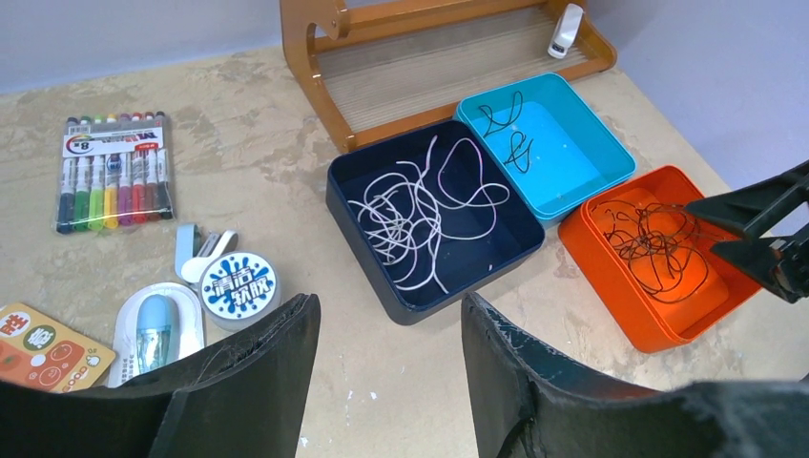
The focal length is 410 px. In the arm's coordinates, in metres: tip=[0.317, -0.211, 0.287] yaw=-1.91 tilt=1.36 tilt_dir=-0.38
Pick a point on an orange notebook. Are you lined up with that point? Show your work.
Orange notebook: pixel (54, 360)
Spot straight below the gripper: (343, 405)
Gap right in the picture ≈ -0.241 m
Gap up in the picture ≈ 0.026 m
Picture right, in the arm's axes = (cos(yaw), sin(yaw)) = (cos(-1.91), sin(-1.91)) = (-0.333, -0.943)
Picture up, in the arm's axes = (-sin(yaw), cos(yaw)) = (0.943, -0.333)
Move = gap right × picture right + gap up × picture up = -0.241 × (-0.333, -0.943) + 0.026 × (0.943, -0.333) = (0.105, 0.219) m
Target = tip + move = (0.317, -0.211) + (0.105, 0.219) = (0.422, 0.008) m
Length of the move = √(0.105² + 0.219²) = 0.243 m
Lined up (within 0.02 m)? 0.243 ≥ 0.02, so no
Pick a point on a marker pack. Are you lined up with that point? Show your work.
Marker pack: pixel (116, 193)
Spot straight below the gripper: (343, 405)
Gap right in the picture ≈ -0.245 m
Gap up in the picture ≈ 0.190 m
Picture right, in the arm's axes = (cos(yaw), sin(yaw)) = (cos(-1.91), sin(-1.91)) = (-0.333, -0.943)
Picture up, in the arm's axes = (-sin(yaw), cos(yaw)) = (0.943, -0.333)
Move = gap right × picture right + gap up × picture up = -0.245 × (-0.333, -0.943) + 0.190 × (0.943, -0.333) = (0.261, 0.168) m
Target = tip + move = (0.317, -0.211) + (0.261, 0.168) = (0.578, -0.043) m
Length of the move = √(0.261² + 0.168²) = 0.310 m
Lined up (within 0.02 m)? 0.310 ≥ 0.02, so no
